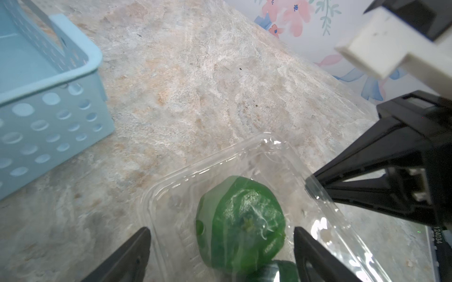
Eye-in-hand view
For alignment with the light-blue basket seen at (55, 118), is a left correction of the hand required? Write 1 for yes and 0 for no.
1
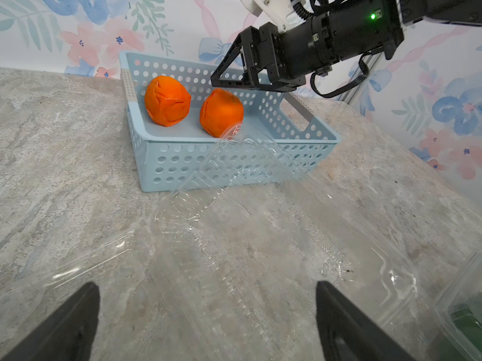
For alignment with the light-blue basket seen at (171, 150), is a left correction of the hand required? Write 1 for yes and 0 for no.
1
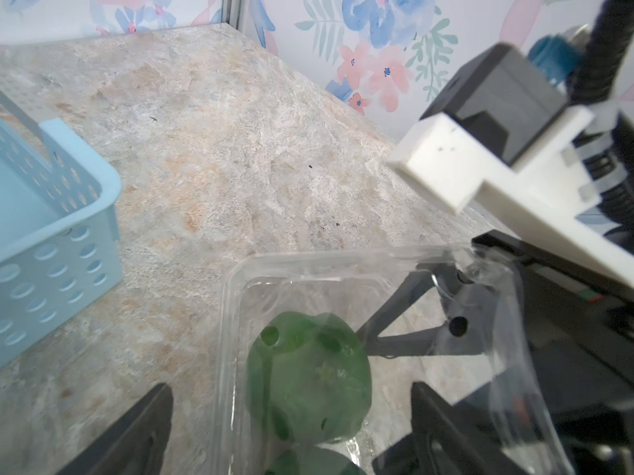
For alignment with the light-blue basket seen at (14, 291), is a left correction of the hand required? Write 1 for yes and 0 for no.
1
